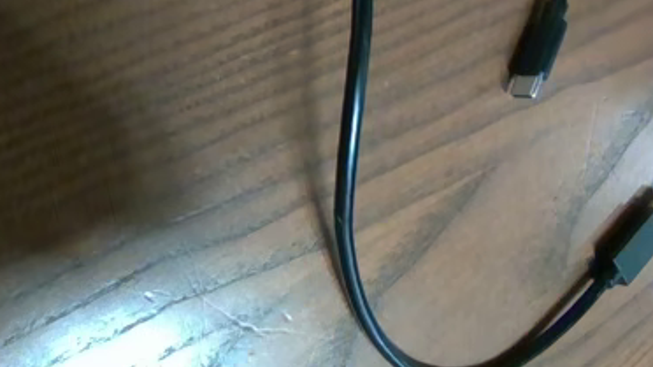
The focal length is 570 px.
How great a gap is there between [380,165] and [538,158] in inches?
2.43

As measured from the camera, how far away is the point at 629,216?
21.8 cm

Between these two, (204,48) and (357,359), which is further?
(357,359)

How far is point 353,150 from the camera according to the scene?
15.1cm

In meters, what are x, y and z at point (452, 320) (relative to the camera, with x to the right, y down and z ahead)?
(0.039, 0.043, 0.181)

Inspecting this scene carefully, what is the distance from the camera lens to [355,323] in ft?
0.537

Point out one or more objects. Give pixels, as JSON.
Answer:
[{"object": "thin black cable", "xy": [350, 150]}]

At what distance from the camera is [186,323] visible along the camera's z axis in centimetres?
13.8

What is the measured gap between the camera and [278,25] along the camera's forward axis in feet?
0.469

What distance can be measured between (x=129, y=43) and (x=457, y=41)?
9.4 centimetres

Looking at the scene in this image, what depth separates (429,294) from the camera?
17.6 centimetres

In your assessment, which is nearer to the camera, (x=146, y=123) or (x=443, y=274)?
(x=146, y=123)

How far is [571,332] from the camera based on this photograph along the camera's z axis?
0.210 m

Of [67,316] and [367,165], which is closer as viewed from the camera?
[67,316]

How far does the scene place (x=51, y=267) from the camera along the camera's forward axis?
0.399 ft

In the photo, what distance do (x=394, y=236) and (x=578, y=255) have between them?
0.264 feet

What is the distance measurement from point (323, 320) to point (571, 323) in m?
0.098

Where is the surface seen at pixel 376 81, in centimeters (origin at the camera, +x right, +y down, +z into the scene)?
(1.3, -2.8, 15.9)
